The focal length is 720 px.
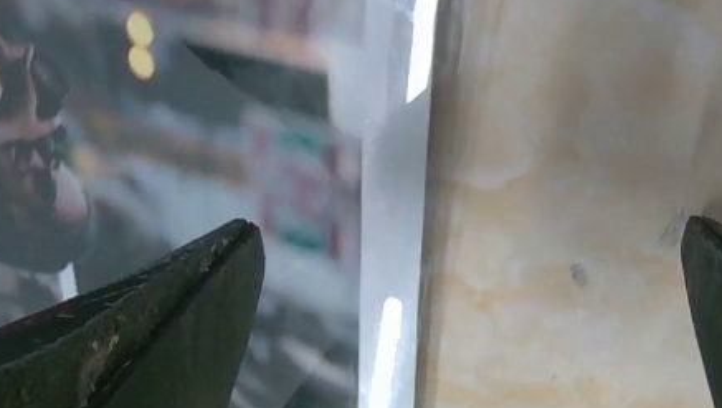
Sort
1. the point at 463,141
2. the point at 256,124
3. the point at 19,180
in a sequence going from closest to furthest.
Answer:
1. the point at 463,141
2. the point at 256,124
3. the point at 19,180

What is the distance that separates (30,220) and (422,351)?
0.455 ft

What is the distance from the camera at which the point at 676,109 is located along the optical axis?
0.132 metres

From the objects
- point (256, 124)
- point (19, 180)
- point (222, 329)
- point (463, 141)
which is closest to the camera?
point (222, 329)

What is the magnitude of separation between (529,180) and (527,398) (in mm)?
63

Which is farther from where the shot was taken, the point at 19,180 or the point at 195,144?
the point at 19,180

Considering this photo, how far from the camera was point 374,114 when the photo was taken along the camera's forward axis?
16.6 cm

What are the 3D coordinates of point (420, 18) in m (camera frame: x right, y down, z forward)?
(0.013, -0.039, 0.150)

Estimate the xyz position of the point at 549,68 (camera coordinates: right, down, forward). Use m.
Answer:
(0.039, -0.028, 0.142)

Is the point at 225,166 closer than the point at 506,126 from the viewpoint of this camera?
No

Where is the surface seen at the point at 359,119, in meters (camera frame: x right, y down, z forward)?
(0.000, -0.020, 0.169)

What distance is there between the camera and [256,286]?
0.153 meters

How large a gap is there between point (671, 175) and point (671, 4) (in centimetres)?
3.6

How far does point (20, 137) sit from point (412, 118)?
5.37 inches

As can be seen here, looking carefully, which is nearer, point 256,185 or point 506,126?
point 506,126

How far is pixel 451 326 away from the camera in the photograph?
0.612 feet

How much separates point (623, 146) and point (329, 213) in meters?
0.077

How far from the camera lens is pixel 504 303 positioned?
6.90 inches

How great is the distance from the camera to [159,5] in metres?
0.184

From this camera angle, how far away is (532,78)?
0.475ft

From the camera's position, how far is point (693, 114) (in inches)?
5.16

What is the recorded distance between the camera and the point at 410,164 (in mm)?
167

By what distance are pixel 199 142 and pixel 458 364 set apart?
3.54 inches
